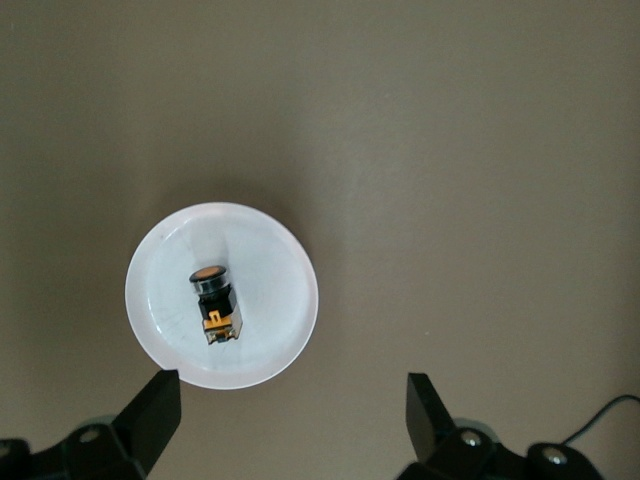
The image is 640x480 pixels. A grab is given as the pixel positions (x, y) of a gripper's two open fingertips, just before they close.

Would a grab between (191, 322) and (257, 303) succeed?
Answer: Yes

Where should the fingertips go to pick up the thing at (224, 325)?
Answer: [[195, 305], [246, 294]]

